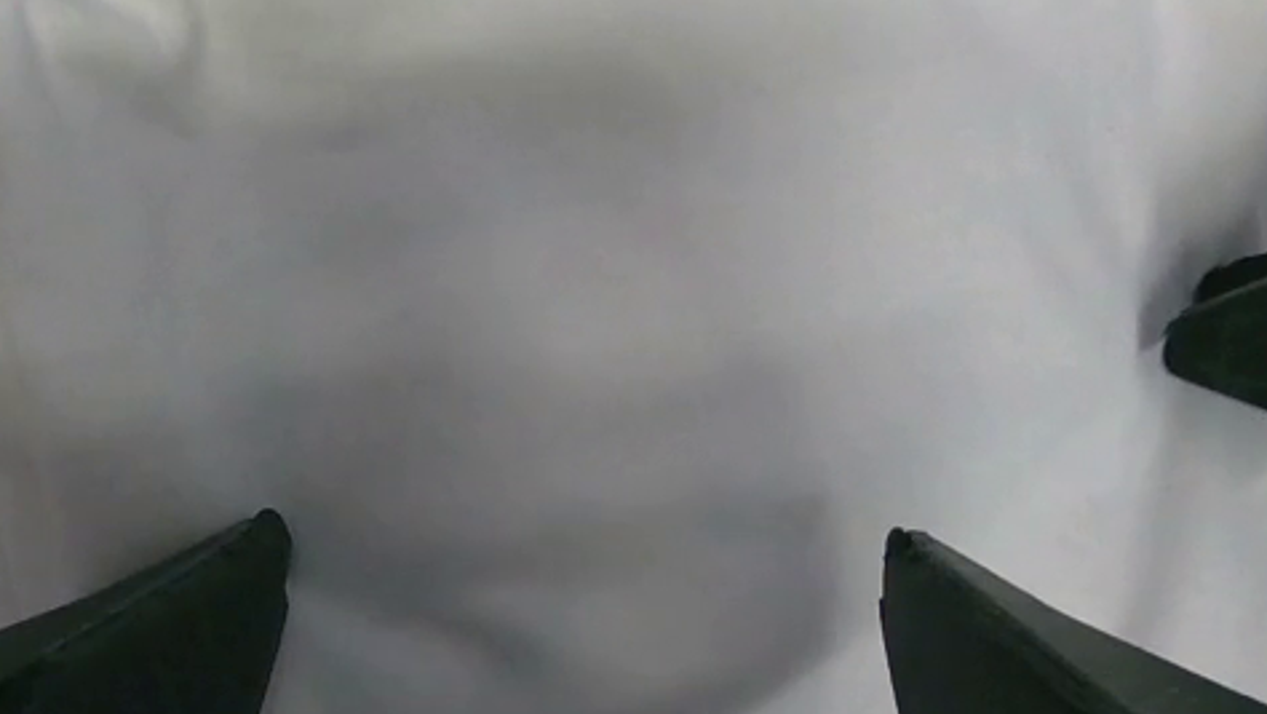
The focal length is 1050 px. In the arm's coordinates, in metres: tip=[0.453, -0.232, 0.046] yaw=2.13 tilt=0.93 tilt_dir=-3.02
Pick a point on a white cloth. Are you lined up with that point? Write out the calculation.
White cloth: at (613, 242)
Going straight down, the gripper lands at: (538, 533)
Error right in the picture ≈ 0.011 m
Error up in the picture ≈ 0.045 m
Picture right, in the arm's axes = (cos(yaw), sin(yaw)) = (cos(2.13), sin(2.13)) = (-0.531, 0.848)
Picture up, in the arm's axes = (-sin(yaw), cos(yaw)) = (-0.848, -0.531)
Move = error right × picture right + error up × picture up = 0.011 × (-0.531, 0.848) + 0.045 × (-0.848, -0.531) = (-0.044, -0.015) m
Goal = tip + move = (0.453, -0.232) + (-0.044, -0.015) = (0.409, -0.247) m
Length of the move = √((-0.044)² + (-0.015)²) = 0.046 m
Lined up (within 0.02 m)? 0.046 ≥ 0.02, so no
